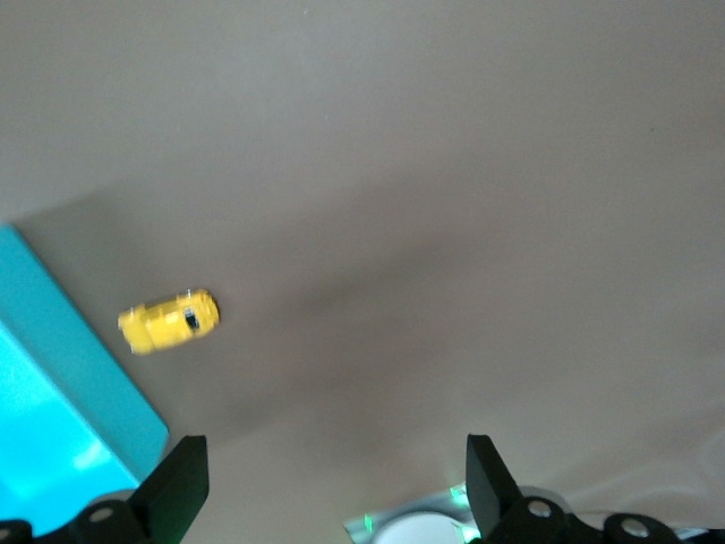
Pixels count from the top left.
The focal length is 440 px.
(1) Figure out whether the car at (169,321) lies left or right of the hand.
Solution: Left
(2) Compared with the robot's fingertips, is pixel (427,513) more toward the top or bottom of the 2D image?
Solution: Bottom
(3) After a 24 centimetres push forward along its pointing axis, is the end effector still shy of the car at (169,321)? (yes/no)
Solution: Yes
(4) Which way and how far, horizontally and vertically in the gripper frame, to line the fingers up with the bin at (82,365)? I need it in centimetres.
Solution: 28.3 centimetres left; 5.4 centimetres down
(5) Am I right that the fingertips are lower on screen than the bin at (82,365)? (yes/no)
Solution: Yes
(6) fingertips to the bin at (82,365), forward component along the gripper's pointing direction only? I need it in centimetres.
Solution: 28.0 centimetres
